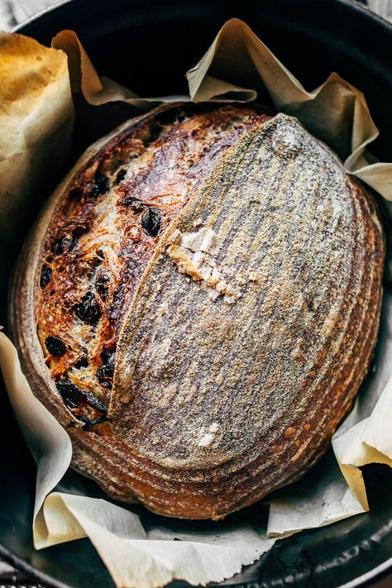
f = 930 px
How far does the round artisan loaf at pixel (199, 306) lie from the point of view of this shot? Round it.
19 inches.

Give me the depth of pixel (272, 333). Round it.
19 inches.

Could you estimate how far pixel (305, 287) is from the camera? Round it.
19 inches.

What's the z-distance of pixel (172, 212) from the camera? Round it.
19 inches.

